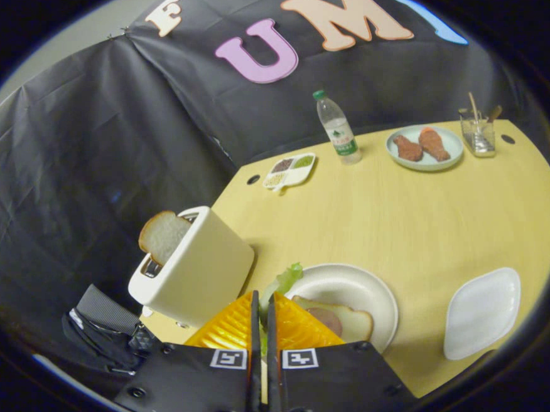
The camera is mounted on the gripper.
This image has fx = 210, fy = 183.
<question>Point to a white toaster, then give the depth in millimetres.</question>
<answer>(196, 271), 274 mm</answer>
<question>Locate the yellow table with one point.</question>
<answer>(401, 219)</answer>
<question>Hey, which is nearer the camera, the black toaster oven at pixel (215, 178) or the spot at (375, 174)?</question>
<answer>This image doesn't seem to have a black toaster oven in it.</answer>
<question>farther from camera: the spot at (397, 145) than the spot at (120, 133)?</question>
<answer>no</answer>
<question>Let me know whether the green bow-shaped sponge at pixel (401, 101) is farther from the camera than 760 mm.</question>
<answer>I don't see any green bow-shaped sponge in this image.</answer>
